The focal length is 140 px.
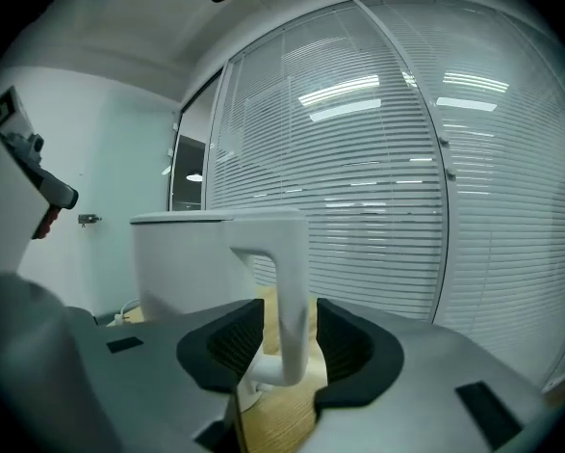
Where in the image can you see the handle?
(292,301)

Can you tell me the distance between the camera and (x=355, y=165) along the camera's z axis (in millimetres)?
422

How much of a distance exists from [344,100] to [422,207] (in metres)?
0.470

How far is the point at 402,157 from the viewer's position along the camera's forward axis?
337 mm

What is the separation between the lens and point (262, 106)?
641 millimetres

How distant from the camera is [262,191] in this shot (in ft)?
2.079

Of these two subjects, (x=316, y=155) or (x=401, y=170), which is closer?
(x=401, y=170)

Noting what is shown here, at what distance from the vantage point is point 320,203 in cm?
49.2

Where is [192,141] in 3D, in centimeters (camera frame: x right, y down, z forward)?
(-133.2, -125.5, 179.3)

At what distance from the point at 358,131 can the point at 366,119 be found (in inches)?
2.26

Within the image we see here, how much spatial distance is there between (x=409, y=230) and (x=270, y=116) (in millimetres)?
748

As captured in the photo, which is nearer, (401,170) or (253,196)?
(401,170)

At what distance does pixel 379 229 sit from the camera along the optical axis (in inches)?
15.21

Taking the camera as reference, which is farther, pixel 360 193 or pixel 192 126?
pixel 192 126

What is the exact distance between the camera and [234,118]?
2.494 ft

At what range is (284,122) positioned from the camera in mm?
569

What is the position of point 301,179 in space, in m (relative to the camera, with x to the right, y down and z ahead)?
(0.072, -0.176, 0.529)

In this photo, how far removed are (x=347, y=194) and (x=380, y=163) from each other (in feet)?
0.475
